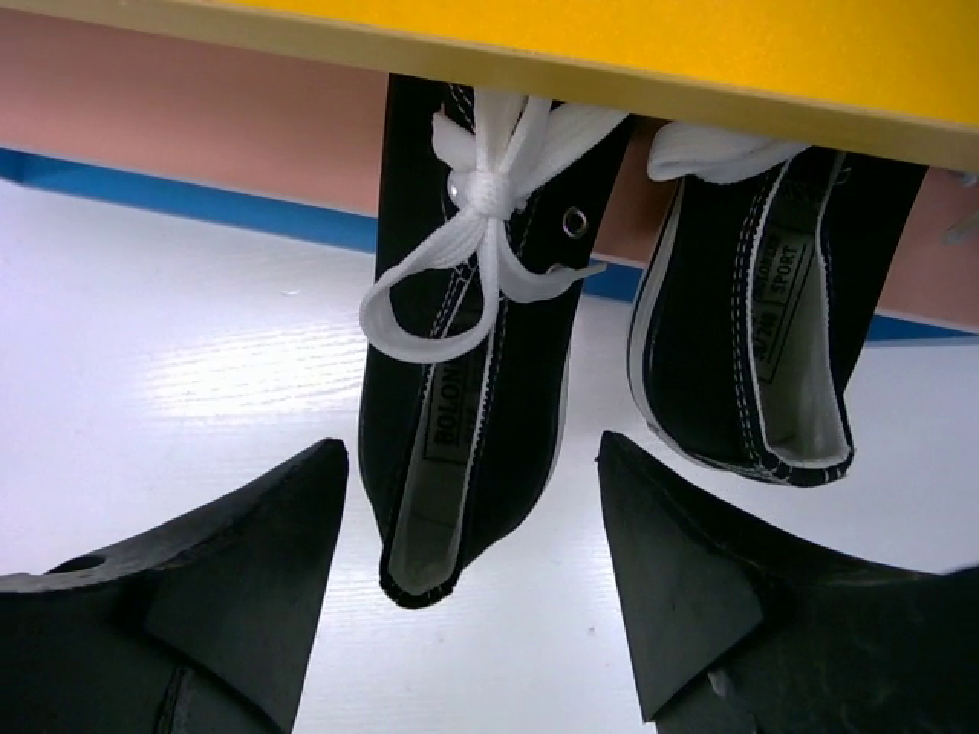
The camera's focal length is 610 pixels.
Input: What is the depth gap between the gripper fingertips and the white shoelace at (525, 141), along the approach direction only?
Options: 0.031m | 0.008m | 0.012m | 0.020m
Output: 0.031m
Input: whats the distance gripper tips -> the yellow board at (854, 75)
Options: 0.198m | 0.106m
Output: 0.106m
Input: how far ahead along the gripper direction is the sneaker at (491, 210)
Options: 0.042m | 0.022m
Output: 0.022m
